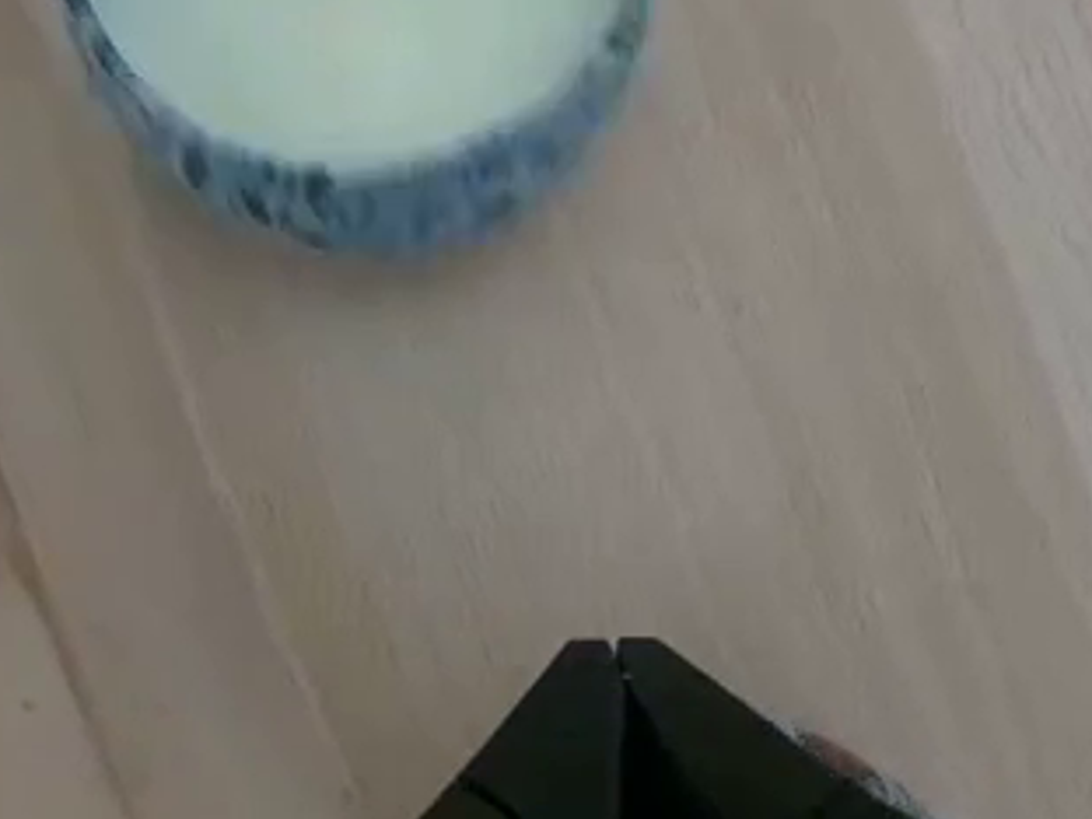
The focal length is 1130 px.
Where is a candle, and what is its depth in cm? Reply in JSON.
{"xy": [358, 15], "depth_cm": 11.3}
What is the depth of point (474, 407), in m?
0.14
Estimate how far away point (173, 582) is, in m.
0.29
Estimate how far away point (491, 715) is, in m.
0.14
